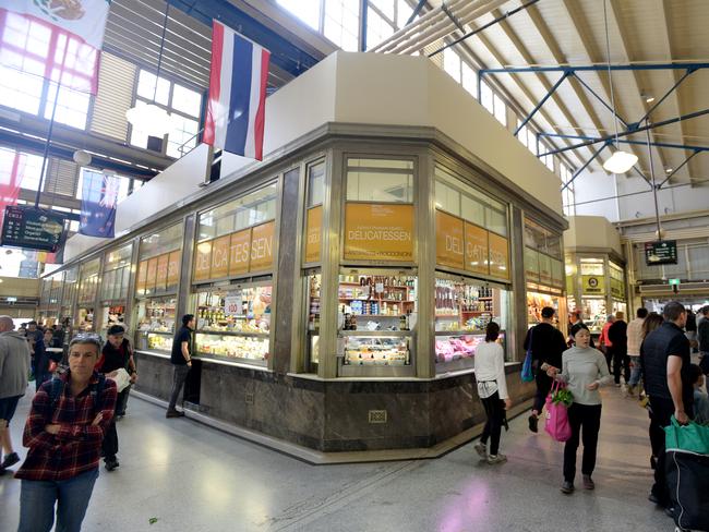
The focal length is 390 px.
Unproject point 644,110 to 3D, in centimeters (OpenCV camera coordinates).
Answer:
(901, -484, 1210)

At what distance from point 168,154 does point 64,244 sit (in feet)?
29.3

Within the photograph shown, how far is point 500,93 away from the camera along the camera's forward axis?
1248 cm

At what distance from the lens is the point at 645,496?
141 inches

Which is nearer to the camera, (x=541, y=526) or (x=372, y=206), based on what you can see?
(x=541, y=526)

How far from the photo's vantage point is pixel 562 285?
399 inches

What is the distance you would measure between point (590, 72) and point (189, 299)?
39.8 ft

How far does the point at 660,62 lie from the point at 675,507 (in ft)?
35.7

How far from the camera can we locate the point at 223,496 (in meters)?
3.64

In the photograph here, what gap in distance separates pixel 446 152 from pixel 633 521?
468cm

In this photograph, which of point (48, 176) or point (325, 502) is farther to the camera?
point (48, 176)

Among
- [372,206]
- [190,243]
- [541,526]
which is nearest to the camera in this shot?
[541,526]

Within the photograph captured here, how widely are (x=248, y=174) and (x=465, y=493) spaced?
5591 millimetres

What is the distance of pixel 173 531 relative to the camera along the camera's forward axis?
304cm

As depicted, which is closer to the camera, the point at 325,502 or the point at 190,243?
the point at 325,502

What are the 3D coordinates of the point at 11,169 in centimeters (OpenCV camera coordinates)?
(-893, -251, 1012)

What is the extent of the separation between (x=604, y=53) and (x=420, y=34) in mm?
6172

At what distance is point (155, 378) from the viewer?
8.50 meters

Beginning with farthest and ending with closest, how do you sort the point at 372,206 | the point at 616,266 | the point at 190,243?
the point at 616,266, the point at 190,243, the point at 372,206

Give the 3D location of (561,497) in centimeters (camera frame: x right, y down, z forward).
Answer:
(189, 212, 356)

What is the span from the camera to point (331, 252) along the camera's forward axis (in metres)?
5.11

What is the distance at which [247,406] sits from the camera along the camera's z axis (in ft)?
19.1

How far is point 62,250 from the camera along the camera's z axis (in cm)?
1855
